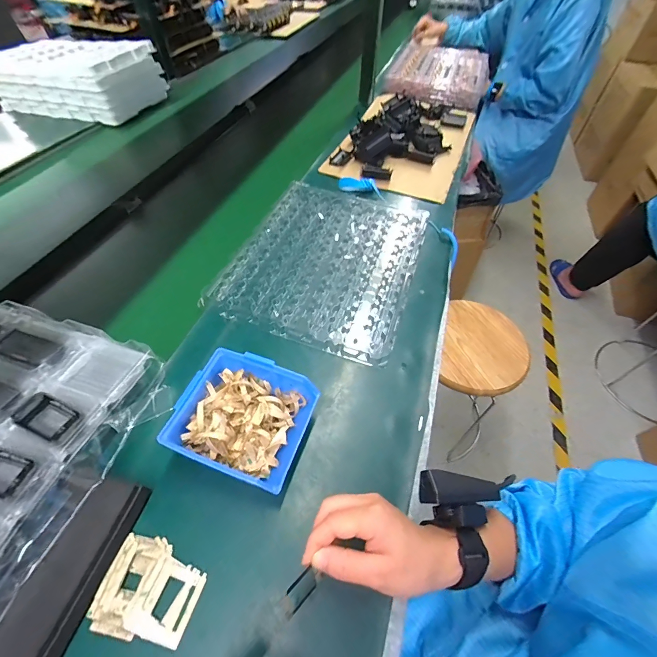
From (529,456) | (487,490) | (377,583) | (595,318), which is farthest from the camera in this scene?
(595,318)

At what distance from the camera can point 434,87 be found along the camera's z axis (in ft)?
3.291

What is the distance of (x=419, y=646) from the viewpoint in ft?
1.178

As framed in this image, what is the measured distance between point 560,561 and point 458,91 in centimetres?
117.9

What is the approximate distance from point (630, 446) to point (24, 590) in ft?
5.410

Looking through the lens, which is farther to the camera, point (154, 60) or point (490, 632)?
point (154, 60)

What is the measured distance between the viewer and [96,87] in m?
0.862

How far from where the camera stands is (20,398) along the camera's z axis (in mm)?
362

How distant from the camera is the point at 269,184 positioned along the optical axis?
2.498ft

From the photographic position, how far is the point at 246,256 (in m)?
0.574

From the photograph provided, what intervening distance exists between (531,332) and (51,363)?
1.680 metres

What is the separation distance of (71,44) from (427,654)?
1.631m

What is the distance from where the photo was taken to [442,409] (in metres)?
1.236

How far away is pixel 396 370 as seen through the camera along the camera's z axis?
463 mm

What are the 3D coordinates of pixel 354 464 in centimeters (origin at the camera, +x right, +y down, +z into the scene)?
(3.1, 16.2, 39.0)

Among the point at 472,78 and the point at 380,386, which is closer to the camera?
the point at 380,386

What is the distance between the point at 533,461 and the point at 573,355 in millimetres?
581

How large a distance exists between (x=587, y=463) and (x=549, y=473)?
0.530ft

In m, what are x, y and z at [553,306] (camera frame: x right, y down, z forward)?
(1.103, -0.107, 1.616)

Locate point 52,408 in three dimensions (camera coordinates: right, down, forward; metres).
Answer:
(-0.299, 0.087, 0.356)

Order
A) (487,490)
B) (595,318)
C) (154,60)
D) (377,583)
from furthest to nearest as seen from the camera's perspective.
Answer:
1. (595,318)
2. (154,60)
3. (487,490)
4. (377,583)

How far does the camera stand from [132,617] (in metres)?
0.292

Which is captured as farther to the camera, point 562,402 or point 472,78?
point 562,402
